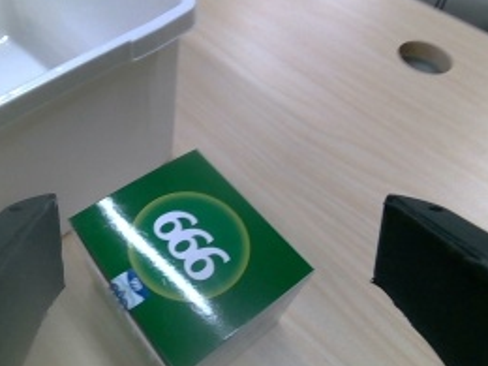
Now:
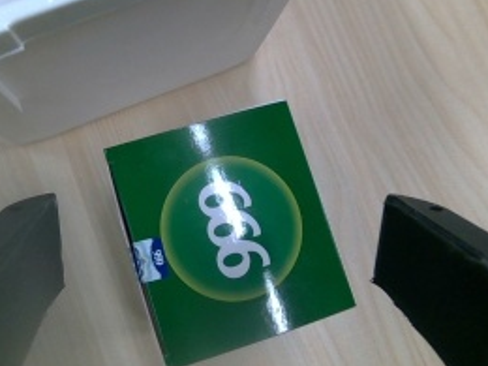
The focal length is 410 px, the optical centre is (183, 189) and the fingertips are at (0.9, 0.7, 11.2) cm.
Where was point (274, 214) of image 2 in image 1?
[219, 224]
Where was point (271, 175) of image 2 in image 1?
[206, 198]
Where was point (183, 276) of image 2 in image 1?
[161, 292]
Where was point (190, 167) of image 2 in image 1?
[141, 210]
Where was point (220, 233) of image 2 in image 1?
[180, 249]
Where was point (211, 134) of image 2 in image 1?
[149, 183]
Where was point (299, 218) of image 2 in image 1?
[240, 222]
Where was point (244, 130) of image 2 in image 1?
[174, 174]
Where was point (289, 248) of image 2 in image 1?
[241, 245]
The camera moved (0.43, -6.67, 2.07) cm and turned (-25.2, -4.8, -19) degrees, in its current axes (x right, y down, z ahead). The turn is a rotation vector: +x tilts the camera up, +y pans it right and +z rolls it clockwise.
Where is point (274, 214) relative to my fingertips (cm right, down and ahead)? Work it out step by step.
Same point in image 1: (219, 224)
Lens distortion: small
Corrected for the turn = (219, 224) rotated by (25.2, 4.8, 19) degrees = (274, 57)
Shift in y = 57 − 214 = -157 px
Pixels from centre = 57 − 189 = -132 px
Depth = (focal length × move down − pixels from centre × move ahead) / shift = (410 × (-6.67) − (-132) × 2.07) / (-157) = (-2734.7 − (-273.24)) / (-157) = -2461.46 / (-157) = 15.7 cm
Right of the camera = (x − centre x) × depth / focal length = (274 − 183) × 15.7 / 410 = 3.5 cm
Down from the camera = (y − centre y) × depth / focal length = (214 − 189) × 15.7 / 410 = 1.0 cm
From the fingertips = (right, down, depth) − fingertips = (3.5, 1.0, 15.7) − (0.9, 0.7, 11.2) = (2.6, 0.3, 4.5) cm
Between the fingers? no
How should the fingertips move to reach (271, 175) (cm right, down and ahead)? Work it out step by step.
Same point in image 1: (206, 198)
Lens distortion: small
Corrected for the turn = (206, 198) rotated by (25.2, 4.8, 19) degrees = (272, 24)
Shift in y = 24 − 175 = -151 px
Pixels from centre = 24 − 189 = -165 px
Depth = (focal length × move down − pixels from centre × move ahead) / shift = (410 × (-6.67) − (-165) × 2.07) / (-151) = (-2734.7 − (-341.55)) / (-151) = -2393.15 / (-151) = 15.8 cm
Right of the camera = (x − centre x) × depth / focal length = (271 − 183) × 15.8 / 410 = 3.4 cm
Down from the camera = (y − centre y) × depth / focal length = (175 − 189) × 15.8 / 410 = -0.5 cm
From the fingertips = (right, down, depth) − fingertips = (3.4, -0.5, 15.8) − (0.9, 0.7, 11.2) = (2.5, -1.2, 4.6) cm
Between the fingers? no
